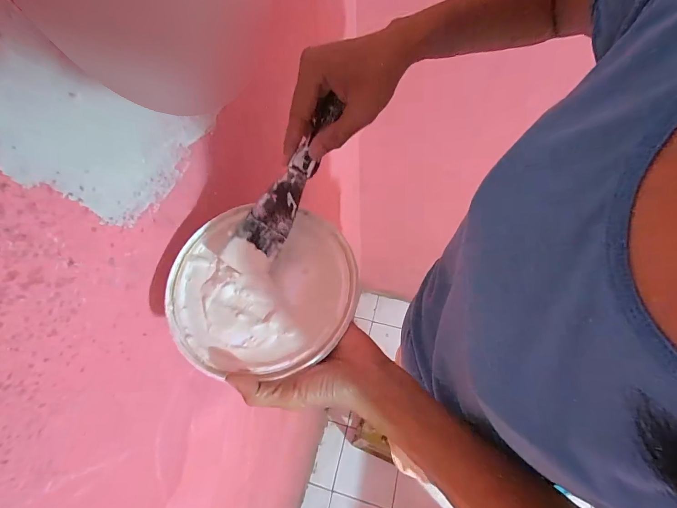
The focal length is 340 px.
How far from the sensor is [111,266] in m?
0.29

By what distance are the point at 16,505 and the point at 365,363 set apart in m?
0.29

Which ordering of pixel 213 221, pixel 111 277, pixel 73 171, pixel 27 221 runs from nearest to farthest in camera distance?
pixel 27 221, pixel 73 171, pixel 111 277, pixel 213 221

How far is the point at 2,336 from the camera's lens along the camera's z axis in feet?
0.73

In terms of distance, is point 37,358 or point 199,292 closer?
point 37,358

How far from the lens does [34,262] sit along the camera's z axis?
23.0cm

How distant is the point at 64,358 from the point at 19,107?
7.30 inches

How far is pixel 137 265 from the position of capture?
1.054ft

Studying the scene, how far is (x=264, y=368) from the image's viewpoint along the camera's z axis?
11.31 inches

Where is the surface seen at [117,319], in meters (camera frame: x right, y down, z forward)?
(-0.204, 0.060, 0.311)

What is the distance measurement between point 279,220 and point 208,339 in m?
0.12

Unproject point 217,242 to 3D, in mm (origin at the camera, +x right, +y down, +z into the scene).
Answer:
(-125, -12, 347)

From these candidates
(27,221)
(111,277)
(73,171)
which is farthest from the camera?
(111,277)

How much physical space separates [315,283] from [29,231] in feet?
0.69

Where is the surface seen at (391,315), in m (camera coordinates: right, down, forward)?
(0.341, 0.393, 2.145)

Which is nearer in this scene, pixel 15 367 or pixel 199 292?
pixel 15 367

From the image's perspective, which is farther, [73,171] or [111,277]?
[111,277]

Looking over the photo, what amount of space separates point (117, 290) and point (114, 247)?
4.1 cm

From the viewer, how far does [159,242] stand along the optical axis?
0.34m

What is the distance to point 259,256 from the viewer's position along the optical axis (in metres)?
0.32

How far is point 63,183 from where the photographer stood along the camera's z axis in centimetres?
23.7

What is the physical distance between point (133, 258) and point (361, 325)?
192.7 centimetres

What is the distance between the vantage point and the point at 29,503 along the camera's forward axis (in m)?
0.27
